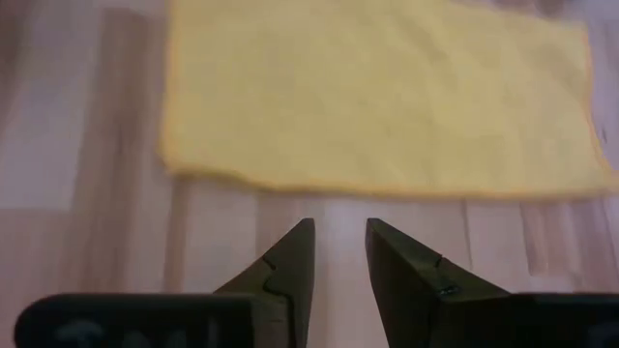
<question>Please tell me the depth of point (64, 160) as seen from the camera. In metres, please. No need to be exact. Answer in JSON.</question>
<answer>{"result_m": 0.15}</answer>
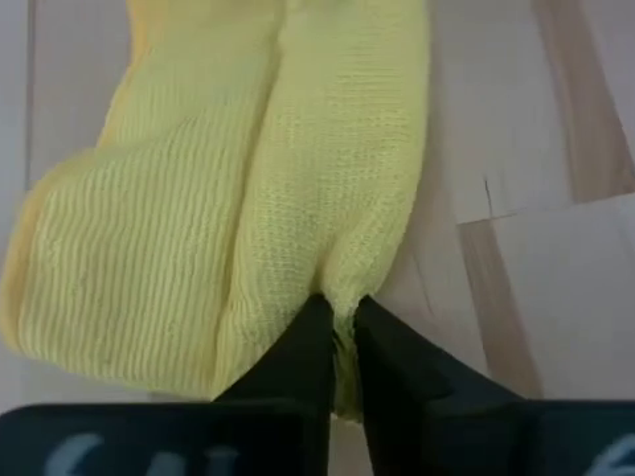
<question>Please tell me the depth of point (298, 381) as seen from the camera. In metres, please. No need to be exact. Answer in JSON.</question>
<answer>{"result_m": 0.06}</answer>
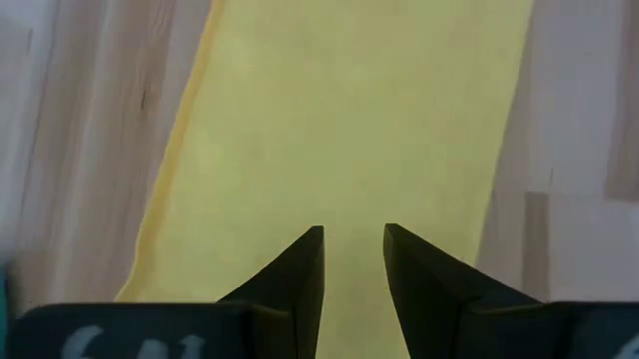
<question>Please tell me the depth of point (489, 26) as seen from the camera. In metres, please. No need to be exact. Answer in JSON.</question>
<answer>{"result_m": 0.14}</answer>
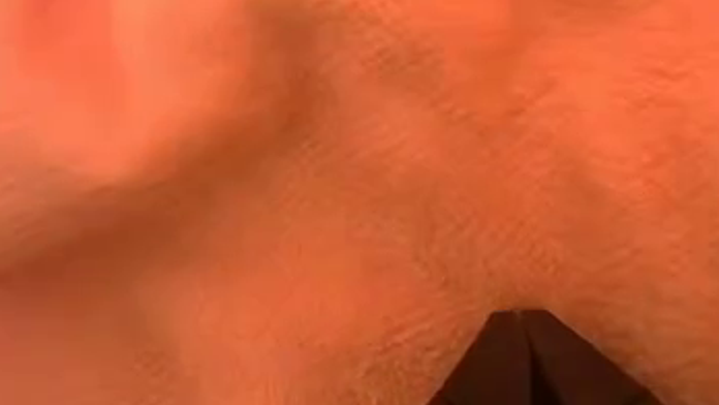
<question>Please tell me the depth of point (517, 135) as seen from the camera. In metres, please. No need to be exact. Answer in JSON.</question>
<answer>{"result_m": 0.10}</answer>
